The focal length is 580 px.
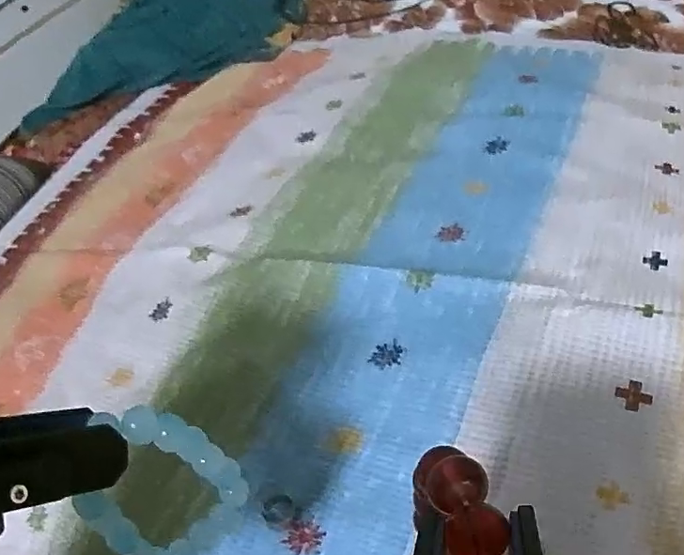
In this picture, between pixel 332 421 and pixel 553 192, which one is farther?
pixel 553 192

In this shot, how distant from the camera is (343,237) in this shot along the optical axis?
1.411 ft

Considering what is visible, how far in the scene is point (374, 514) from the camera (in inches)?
10.45

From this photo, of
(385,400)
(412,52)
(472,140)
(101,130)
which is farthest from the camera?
(101,130)

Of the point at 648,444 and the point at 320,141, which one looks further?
the point at 320,141

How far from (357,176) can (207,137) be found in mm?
233

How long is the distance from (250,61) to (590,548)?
74.1 centimetres

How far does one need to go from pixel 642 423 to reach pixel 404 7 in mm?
709

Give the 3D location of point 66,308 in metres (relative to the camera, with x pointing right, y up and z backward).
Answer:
(-0.248, -0.016, -0.476)

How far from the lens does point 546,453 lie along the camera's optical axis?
25.8cm

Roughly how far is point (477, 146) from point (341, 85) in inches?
8.69

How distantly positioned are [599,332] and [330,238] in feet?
0.689

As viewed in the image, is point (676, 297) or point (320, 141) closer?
point (676, 297)

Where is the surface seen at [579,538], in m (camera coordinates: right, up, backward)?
(0.103, -0.115, -0.222)

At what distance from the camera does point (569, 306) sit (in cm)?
32.0

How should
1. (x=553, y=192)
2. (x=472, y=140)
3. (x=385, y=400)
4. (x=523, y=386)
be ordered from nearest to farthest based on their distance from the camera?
1. (x=523, y=386)
2. (x=385, y=400)
3. (x=553, y=192)
4. (x=472, y=140)

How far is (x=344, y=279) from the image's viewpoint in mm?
394

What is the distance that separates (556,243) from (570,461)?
0.164 meters

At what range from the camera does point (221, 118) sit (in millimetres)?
657

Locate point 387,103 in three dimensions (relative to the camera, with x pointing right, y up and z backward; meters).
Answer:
(0.039, 0.177, -0.570)

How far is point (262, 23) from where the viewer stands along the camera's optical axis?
0.833m

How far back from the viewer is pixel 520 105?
1.679 feet

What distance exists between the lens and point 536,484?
248 millimetres
